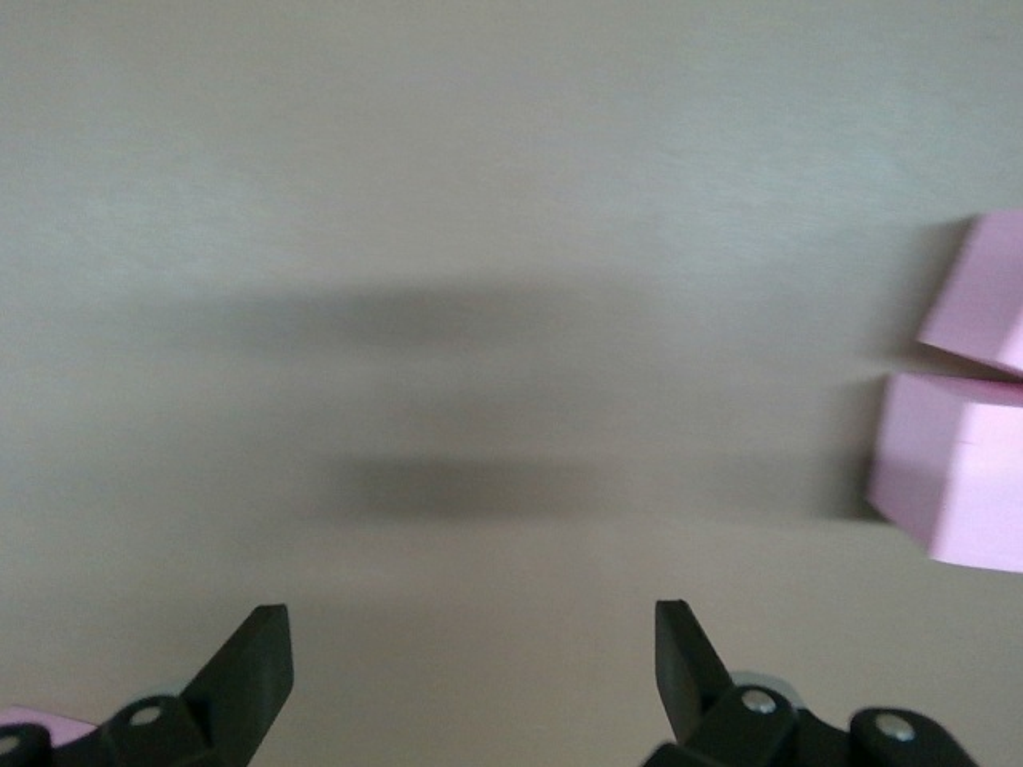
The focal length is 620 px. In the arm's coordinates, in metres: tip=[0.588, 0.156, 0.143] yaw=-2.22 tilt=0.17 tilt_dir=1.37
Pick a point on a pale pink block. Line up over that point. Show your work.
Pale pink block: at (947, 480)
Where the gripper would land: (535, 451)
Gap right in the image ≈ 0.164 m
Gap up in the image ≈ 0.007 m, ignoring height (the point only appears below the landing spot because of the viewpoint)
Image right, in the arm's axes = (cos(yaw), sin(yaw)) = (cos(-2.22), sin(-2.22)) = (-0.605, -0.797)
Image up, in the arm's axes = (-sin(yaw), cos(yaw)) = (0.797, -0.605)
Move = gap right · image right + gap up · image up = 0.164 · (-0.605, -0.797) + 0.007 · (0.797, -0.605) = (-0.094, -0.135) m
Target = tip + move = (0.588, 0.156) + (-0.094, -0.135) = (0.494, 0.021) m
Length of the move = √((-0.094)² + (-0.135)²) = 0.165 m
Already lined up (within 0.02 m)? 0.165 ≥ 0.02, so no
